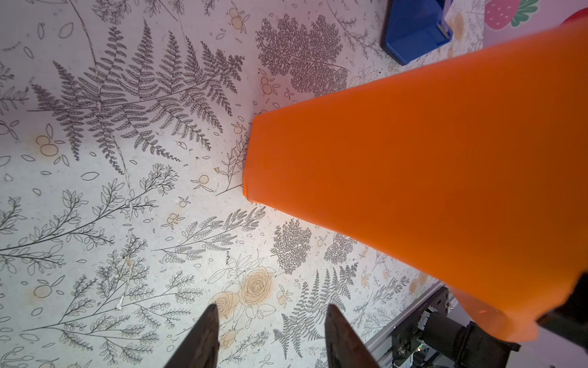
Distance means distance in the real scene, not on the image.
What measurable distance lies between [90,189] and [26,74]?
0.077 metres

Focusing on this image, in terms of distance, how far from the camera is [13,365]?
13.7 cm

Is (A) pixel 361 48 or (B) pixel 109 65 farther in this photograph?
(A) pixel 361 48

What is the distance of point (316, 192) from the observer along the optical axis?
14.3 centimetres

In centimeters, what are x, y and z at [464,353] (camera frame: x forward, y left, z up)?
(40.2, -28.4, -26.4)

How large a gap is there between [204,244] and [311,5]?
268 millimetres

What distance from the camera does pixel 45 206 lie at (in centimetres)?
14.1

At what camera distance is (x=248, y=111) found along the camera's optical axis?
0.738 feet

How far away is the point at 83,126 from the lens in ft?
0.492

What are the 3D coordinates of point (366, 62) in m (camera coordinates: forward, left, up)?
(0.320, -0.096, 0.154)

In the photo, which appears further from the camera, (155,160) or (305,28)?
(305,28)

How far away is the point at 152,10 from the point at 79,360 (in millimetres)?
263

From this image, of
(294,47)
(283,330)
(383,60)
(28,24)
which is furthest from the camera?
(383,60)

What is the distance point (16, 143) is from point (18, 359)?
0.464 feet

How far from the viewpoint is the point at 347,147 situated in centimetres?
12.7

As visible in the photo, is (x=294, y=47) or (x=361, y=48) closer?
(x=294, y=47)

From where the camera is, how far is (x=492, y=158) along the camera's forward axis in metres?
0.081

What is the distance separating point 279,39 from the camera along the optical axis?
23.8cm

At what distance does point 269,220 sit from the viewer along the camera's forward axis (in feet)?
0.826

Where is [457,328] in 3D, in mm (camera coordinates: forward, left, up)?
(438, -296, -246)

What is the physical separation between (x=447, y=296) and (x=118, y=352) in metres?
0.618

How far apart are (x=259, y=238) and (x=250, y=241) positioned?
11mm

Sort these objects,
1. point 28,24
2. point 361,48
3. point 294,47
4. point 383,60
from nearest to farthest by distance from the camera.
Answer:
1. point 28,24
2. point 294,47
3. point 361,48
4. point 383,60
